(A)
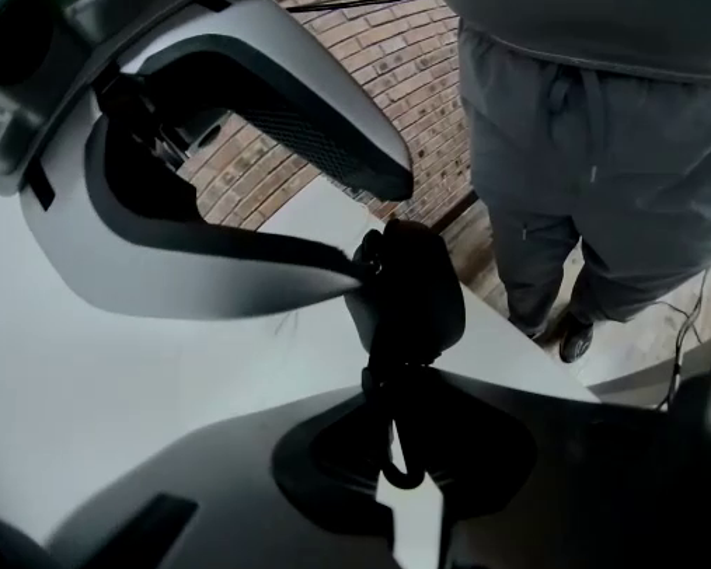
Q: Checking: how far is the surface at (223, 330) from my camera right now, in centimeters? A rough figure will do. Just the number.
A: 42
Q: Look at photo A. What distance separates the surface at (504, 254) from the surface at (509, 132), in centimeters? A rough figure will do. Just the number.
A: 28
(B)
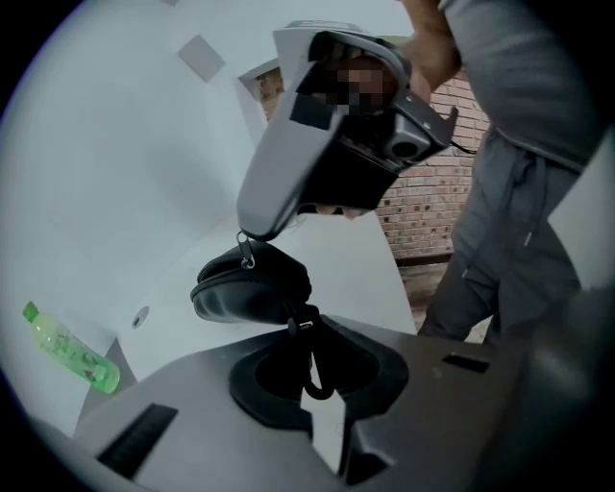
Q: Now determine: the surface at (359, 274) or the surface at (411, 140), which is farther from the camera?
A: surface at (359, 274)
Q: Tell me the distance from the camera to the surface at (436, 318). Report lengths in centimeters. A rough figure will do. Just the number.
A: 32
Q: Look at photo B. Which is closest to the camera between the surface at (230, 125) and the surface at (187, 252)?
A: surface at (187, 252)
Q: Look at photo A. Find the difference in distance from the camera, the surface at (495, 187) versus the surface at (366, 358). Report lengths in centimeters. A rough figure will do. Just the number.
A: 5
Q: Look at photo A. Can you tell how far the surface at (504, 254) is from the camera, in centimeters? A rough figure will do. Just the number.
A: 38
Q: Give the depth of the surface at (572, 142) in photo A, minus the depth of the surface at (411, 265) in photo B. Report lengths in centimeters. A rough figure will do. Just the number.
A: -85
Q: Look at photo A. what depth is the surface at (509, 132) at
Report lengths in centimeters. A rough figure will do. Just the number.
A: 17
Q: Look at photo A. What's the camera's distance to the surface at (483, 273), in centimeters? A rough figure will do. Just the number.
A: 86
